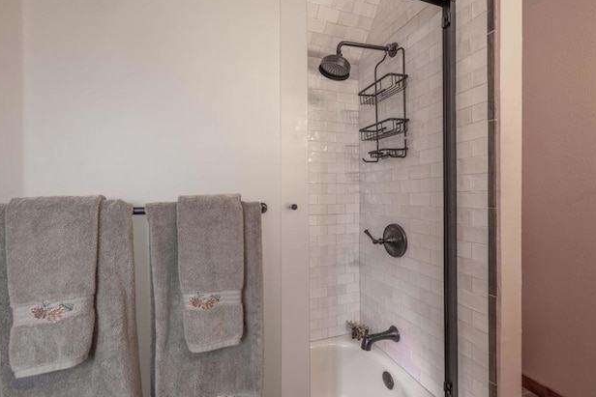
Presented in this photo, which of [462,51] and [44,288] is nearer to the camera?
[44,288]

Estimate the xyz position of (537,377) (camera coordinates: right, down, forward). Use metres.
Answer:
(1.58, 1.18, 1.73)

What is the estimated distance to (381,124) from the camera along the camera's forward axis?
168 cm

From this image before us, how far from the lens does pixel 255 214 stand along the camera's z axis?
0.79 meters

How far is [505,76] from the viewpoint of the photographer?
0.96m

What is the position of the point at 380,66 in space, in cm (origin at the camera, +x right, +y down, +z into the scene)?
(52, -83, 167)

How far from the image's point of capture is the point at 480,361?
1.02m

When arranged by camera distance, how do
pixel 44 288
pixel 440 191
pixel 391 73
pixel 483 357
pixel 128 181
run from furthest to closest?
pixel 391 73 > pixel 440 191 > pixel 483 357 > pixel 128 181 > pixel 44 288

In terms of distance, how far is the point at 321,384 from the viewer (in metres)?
1.71

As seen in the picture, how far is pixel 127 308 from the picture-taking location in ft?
2.16

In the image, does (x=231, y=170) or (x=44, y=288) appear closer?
(x=44, y=288)

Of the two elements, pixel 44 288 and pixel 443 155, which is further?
pixel 443 155

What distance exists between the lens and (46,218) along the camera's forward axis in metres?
0.62

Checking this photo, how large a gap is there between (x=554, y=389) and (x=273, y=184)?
87.3 inches

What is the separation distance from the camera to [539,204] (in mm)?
1732

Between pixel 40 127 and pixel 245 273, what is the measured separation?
68 centimetres

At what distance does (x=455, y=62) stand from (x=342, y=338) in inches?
69.0

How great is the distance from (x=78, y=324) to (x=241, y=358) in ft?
1.35

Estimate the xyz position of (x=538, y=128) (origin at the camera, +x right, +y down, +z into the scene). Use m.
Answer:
(1.57, -0.45, 1.73)

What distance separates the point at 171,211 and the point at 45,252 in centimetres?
28

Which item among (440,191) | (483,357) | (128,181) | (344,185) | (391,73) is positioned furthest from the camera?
(344,185)

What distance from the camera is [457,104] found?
1120 mm

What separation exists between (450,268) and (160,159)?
1211mm
